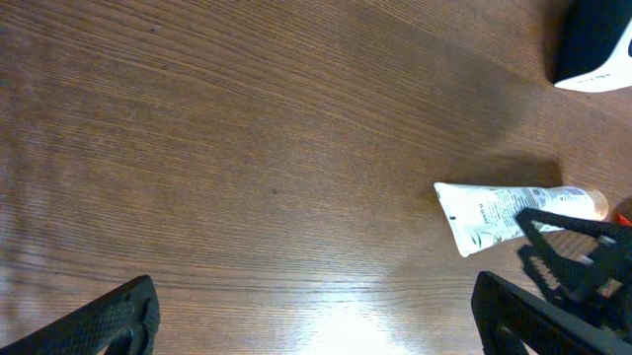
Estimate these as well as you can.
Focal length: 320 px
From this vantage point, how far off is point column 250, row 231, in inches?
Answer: 10.7 inches.
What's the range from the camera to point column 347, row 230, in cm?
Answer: 30.5 centimeters.
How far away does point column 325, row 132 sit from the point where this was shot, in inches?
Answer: 11.1 inches.
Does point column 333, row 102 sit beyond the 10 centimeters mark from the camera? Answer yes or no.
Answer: Yes.
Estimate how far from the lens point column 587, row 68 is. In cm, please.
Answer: 33.2 centimeters.
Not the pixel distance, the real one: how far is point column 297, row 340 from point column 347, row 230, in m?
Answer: 0.116 meters.
